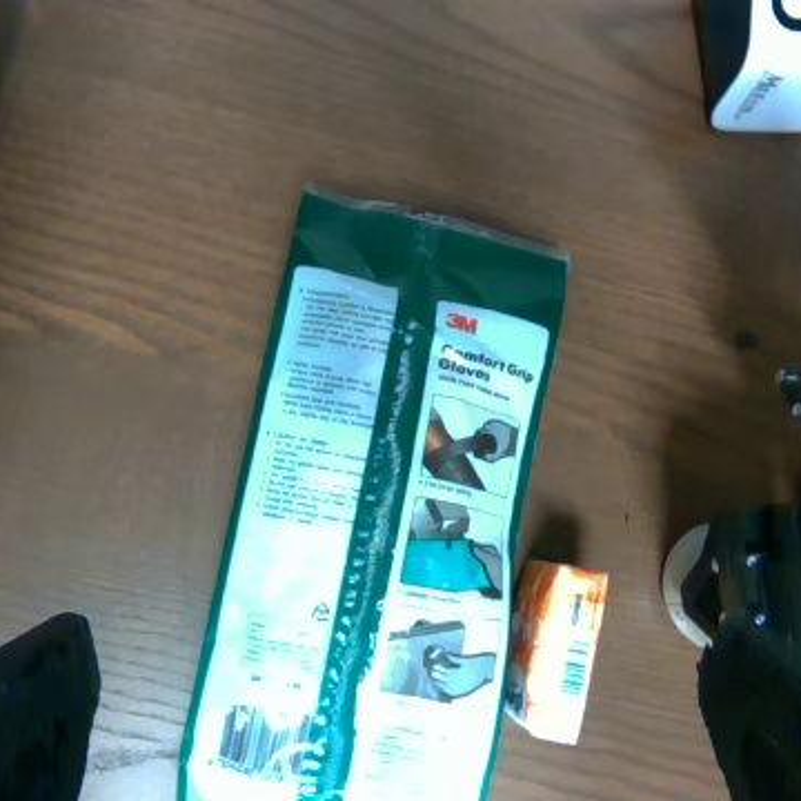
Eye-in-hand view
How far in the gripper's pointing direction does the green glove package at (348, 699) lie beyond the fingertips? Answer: approx. 0.152 metres
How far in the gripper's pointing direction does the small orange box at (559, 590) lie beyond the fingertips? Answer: approx. 0.182 metres
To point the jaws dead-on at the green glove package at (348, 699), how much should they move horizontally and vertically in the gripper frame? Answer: left by 0.020 metres, down by 0.180 metres
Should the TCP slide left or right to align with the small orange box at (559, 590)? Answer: right
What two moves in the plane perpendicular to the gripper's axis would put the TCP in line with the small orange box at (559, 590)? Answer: right by 0.074 metres, down by 0.146 metres
